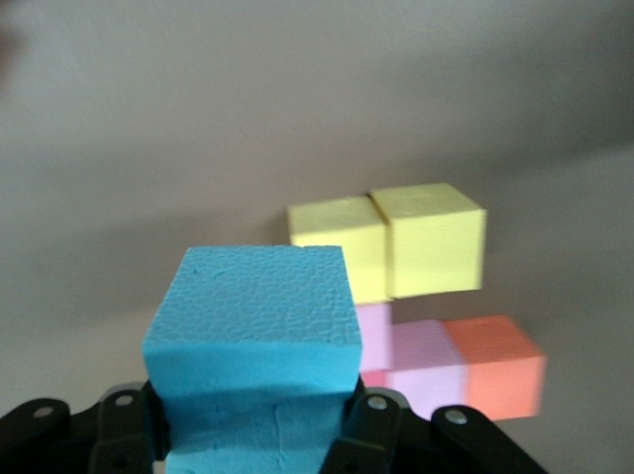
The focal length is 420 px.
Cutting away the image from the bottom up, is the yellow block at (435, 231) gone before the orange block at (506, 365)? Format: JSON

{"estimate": "no"}

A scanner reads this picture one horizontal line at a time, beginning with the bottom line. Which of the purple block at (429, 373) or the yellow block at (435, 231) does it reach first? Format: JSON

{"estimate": "the purple block"}

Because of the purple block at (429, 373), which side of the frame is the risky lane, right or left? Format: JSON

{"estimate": "right"}

